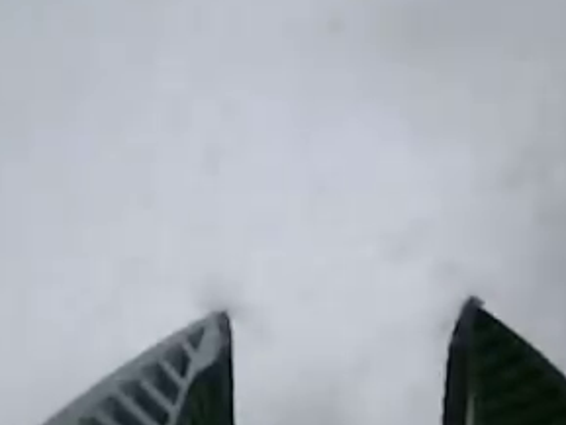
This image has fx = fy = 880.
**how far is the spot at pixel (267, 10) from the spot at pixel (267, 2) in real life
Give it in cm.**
The straight-line distance between the spot at pixel (267, 2) and the spot at pixel (267, 10) is 0.4 centimeters.

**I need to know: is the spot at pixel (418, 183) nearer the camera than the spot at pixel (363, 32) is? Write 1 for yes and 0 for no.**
1

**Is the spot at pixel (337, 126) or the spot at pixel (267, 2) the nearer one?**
Between the spot at pixel (267, 2) and the spot at pixel (337, 126), the nearer to the camera turns out to be the spot at pixel (337, 126).

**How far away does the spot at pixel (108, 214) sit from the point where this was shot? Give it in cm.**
The spot at pixel (108, 214) sits 27.2 centimeters from the camera.

